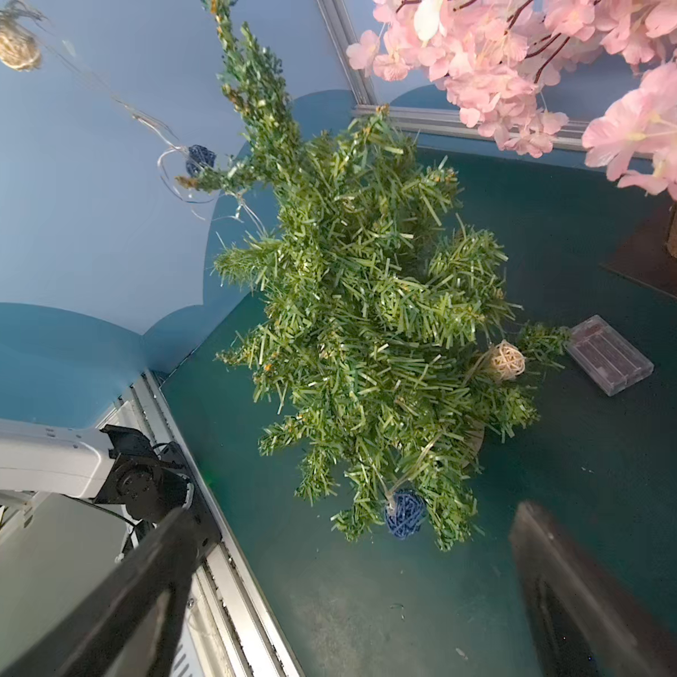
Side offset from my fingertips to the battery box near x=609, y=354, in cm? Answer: 29.4 to the right
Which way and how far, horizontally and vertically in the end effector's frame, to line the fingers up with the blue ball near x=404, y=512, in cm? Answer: 4.5 to the right, 16.3 down
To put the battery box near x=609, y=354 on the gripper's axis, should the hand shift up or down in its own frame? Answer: down
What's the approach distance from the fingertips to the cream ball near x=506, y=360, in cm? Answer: 19.4
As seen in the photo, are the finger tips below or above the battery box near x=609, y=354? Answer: below
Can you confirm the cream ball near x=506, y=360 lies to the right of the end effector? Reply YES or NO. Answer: YES
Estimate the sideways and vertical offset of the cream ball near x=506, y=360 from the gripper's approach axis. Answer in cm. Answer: 12.6 to the right, 7.1 down
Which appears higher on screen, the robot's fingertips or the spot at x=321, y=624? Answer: the robot's fingertips
